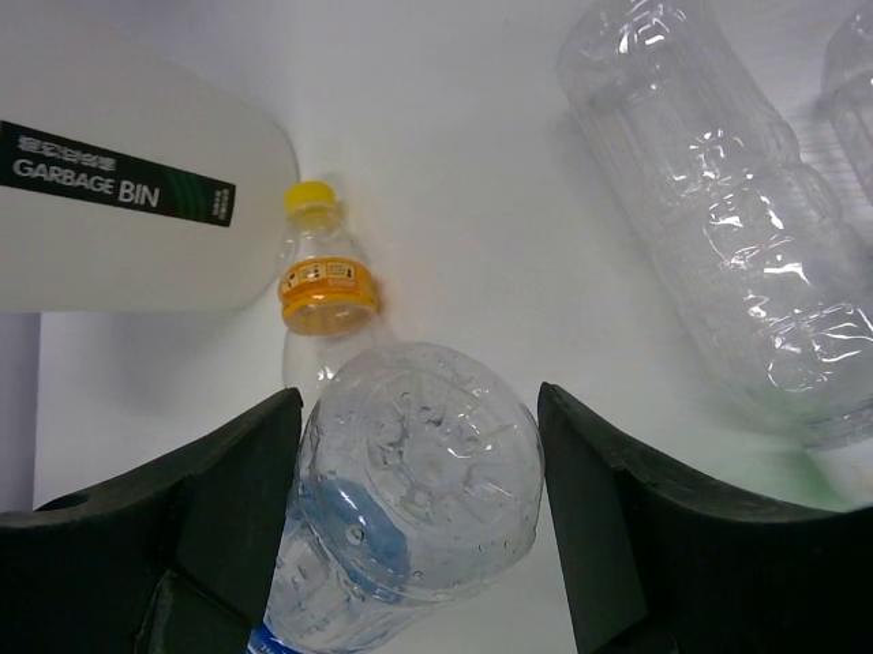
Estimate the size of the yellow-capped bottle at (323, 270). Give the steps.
Physical size ≈ 9.6 cm
Edge pixels: (308, 181), (334, 335)
Apparent size = √((334 − 308)² + (335 − 181)²) = 156 px
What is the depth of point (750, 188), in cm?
19.0
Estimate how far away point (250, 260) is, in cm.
35.6
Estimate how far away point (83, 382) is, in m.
0.529
